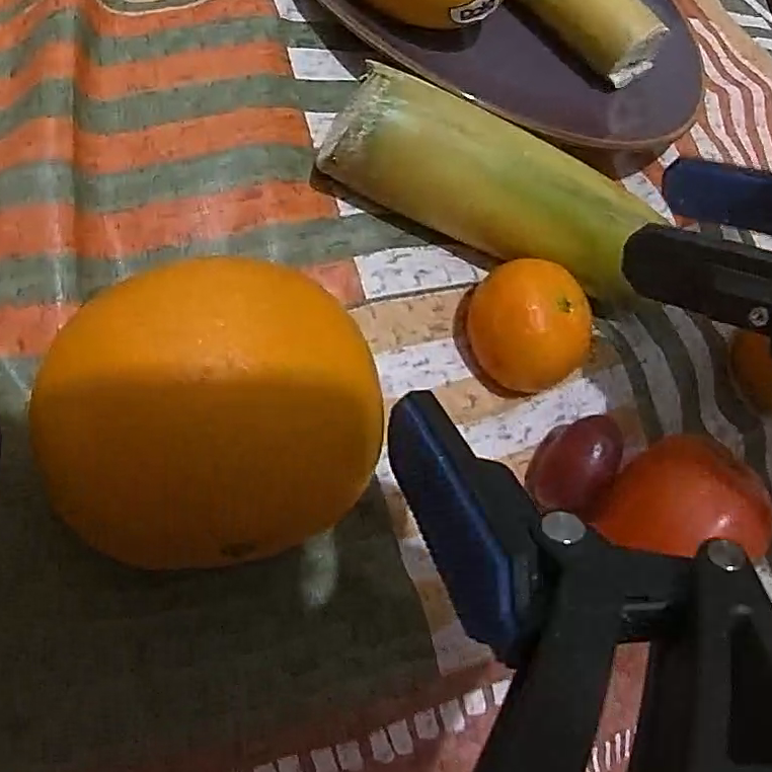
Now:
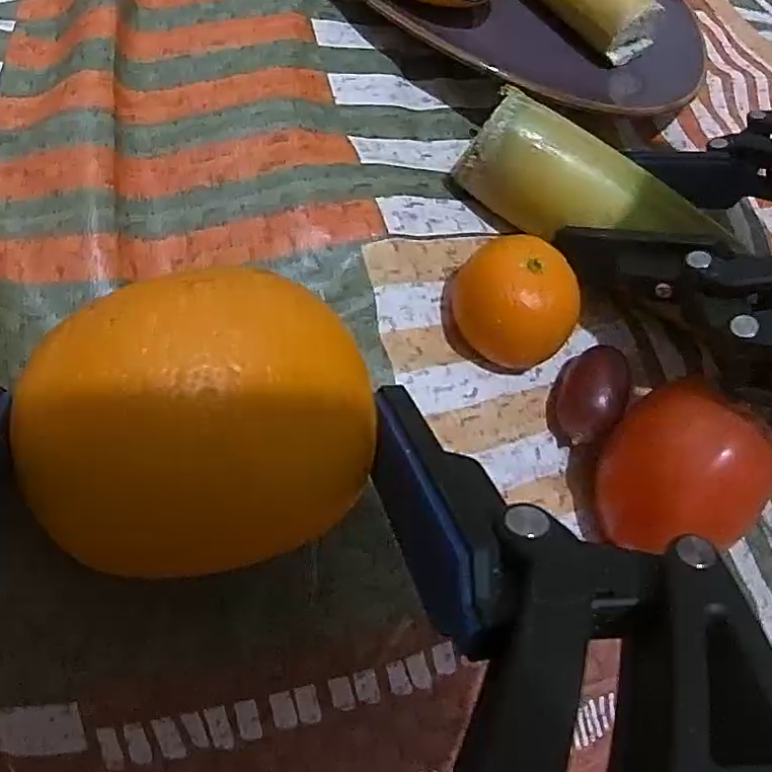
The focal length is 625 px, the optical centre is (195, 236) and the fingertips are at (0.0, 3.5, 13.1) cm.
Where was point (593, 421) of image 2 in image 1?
[585, 482]
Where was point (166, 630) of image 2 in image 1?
[147, 714]
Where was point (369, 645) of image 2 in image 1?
[352, 717]
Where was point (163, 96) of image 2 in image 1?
[128, 140]
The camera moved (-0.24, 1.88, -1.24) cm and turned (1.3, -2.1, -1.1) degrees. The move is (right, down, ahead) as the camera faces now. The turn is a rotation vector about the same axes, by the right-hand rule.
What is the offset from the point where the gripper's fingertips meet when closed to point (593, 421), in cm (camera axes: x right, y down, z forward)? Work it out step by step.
In image 1: (585, 482)
Lens distortion: too large to triangulate
Depth by eye ≈ 12.9 cm
Right of the camera ≈ 10.0 cm
Down from the camera ≈ 4.7 cm
From the fingertips = (right, down, depth) - fingertips = (10.0, 4.7, 12.9) - (0.0, 3.5, 13.1) = (10.0, 1.2, -0.2) cm
Between the fingers? no
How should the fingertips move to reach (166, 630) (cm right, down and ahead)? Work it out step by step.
In image 1: (147, 714)
Lens distortion: too large to triangulate
Depth by eye ≈ 11.1 cm
Right of the camera ≈ -0.6 cm
Down from the camera ≈ 8.2 cm
From the fingertips = (right, down, depth) - fingertips = (-0.6, 8.2, 11.1) - (0.0, 3.5, 13.1) = (-0.6, 4.7, -2.0) cm
Between the fingers? no
